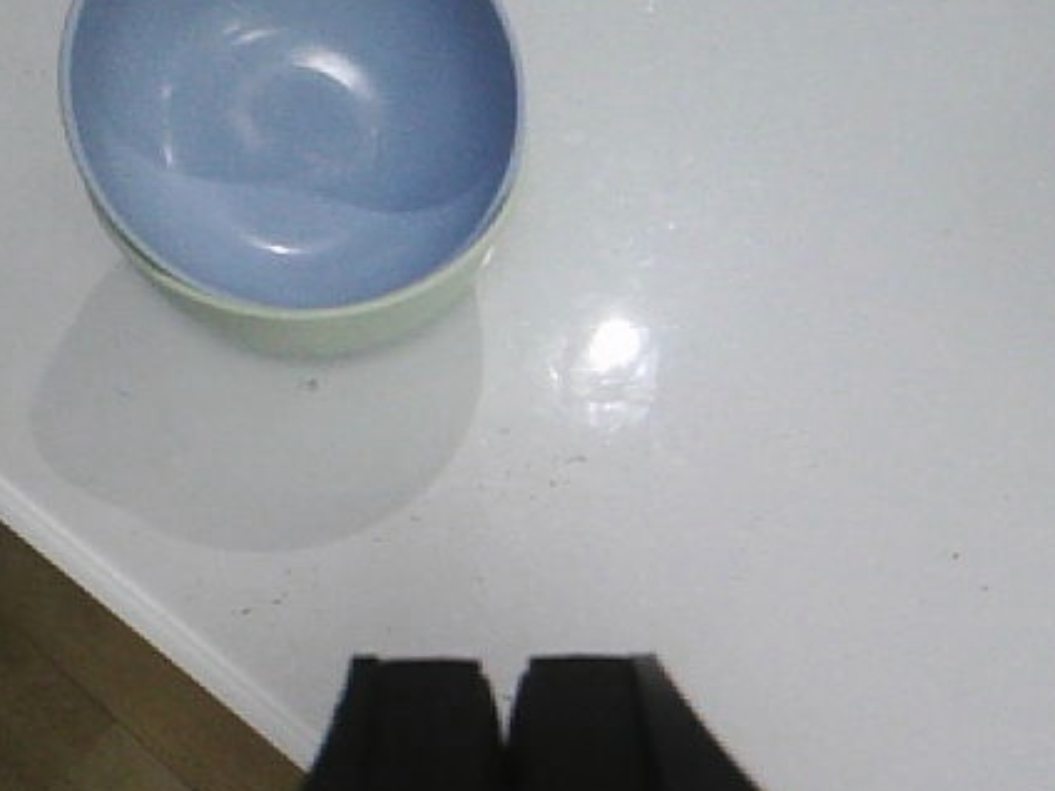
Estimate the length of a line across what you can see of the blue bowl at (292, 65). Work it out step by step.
True span ≈ 13.5 cm
Edge pixels: (64, 25), (515, 183)
Span in pixels = sqrt((515 - 64)^2 + (183 - 25)^2) = 478 px
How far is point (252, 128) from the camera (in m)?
0.418
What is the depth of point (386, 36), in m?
0.407
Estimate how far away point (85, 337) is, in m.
0.404
